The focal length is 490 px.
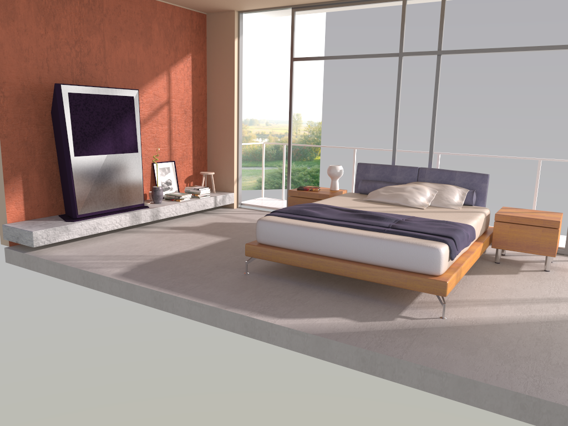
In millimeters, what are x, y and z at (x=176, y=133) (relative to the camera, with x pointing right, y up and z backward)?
(-1689, 1253, -7742)

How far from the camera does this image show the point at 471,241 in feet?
15.5

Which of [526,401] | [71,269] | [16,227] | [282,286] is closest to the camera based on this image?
[526,401]

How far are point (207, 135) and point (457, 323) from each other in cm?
569

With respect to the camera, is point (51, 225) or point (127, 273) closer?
point (127, 273)

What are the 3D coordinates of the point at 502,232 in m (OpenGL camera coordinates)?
(2.38, -0.21, -5.36)

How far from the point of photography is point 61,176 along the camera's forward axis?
5908mm

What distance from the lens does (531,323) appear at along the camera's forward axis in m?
3.87

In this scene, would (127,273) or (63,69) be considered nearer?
(127,273)

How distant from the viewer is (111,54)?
6.54 m

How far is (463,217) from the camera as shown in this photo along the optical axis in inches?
200

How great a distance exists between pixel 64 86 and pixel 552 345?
214 inches

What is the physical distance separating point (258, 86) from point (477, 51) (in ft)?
65.3

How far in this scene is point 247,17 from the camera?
955 inches

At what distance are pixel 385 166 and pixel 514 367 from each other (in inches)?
144

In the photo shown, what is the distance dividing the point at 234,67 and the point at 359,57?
2081 millimetres

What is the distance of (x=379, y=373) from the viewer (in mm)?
3342

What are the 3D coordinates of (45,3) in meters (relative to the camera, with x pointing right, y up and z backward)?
(-2.75, 2.43, -5.69)

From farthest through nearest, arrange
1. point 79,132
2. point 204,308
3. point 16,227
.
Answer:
point 79,132 → point 16,227 → point 204,308

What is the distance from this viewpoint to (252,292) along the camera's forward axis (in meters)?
4.40

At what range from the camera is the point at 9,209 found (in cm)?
562

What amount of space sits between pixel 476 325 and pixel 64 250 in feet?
14.4
